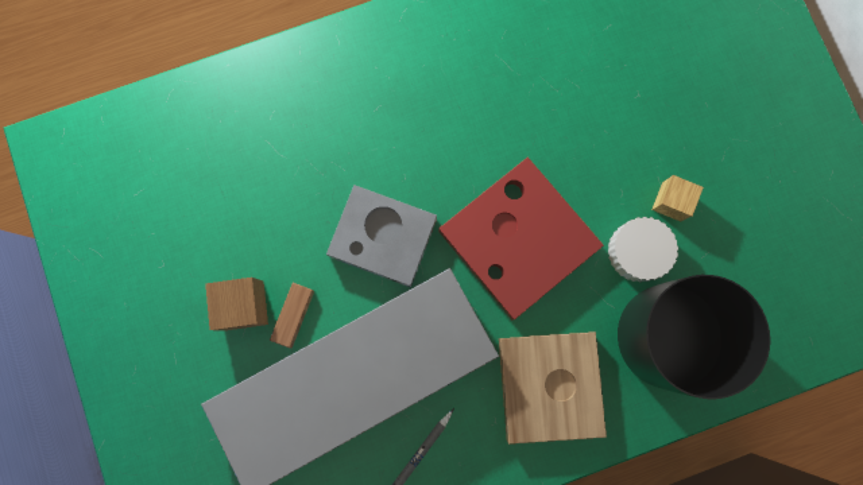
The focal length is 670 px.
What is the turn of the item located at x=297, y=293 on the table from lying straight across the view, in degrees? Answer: 70°
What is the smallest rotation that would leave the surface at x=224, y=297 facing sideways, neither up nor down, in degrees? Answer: 90°
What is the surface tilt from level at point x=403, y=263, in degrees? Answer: 0°
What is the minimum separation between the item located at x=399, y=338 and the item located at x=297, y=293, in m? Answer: 0.01m
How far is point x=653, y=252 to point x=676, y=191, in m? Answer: 0.06m
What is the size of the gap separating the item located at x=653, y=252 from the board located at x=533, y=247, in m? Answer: 0.01m
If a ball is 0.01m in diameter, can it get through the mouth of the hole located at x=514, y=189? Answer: yes
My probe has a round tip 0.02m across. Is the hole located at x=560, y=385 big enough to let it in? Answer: yes
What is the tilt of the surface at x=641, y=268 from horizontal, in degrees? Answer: 0°
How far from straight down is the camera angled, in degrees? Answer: 8°
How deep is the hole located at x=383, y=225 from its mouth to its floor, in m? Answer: 0.01m
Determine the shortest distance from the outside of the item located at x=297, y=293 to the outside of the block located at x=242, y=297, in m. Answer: 0.01m
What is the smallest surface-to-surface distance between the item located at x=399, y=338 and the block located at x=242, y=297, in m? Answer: 0.04m
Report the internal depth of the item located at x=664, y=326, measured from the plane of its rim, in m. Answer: 0.09m
